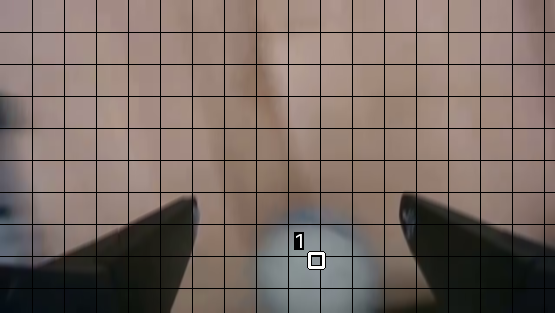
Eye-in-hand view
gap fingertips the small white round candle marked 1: 7.3 centimeters.
